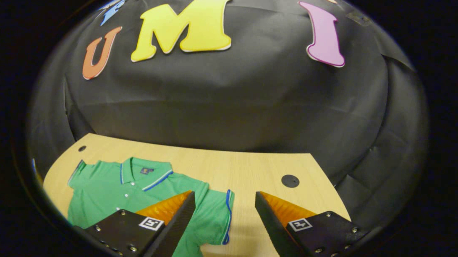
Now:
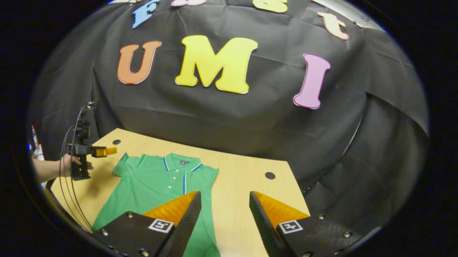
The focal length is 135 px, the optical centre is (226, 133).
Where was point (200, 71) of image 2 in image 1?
[159, 37]
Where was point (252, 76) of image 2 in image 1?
[234, 27]
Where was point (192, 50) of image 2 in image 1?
[150, 20]
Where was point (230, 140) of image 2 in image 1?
[217, 129]
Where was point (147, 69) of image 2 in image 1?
[106, 56]
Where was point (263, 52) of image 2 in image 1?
[243, 2]
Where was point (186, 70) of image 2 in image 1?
[143, 42]
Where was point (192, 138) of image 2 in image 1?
[162, 132]
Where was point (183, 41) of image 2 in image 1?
[142, 16]
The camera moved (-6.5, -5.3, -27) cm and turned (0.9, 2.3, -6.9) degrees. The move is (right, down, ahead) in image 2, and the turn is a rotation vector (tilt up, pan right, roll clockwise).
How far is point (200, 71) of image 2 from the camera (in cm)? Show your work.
Match in image 1: (159, 37)
Lens distortion: too large to triangulate
Depth by eye: about 55.7 cm
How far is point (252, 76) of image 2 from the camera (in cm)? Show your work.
Match in image 1: (234, 27)
Lens distortion: too large to triangulate
Depth by eye: about 54.0 cm
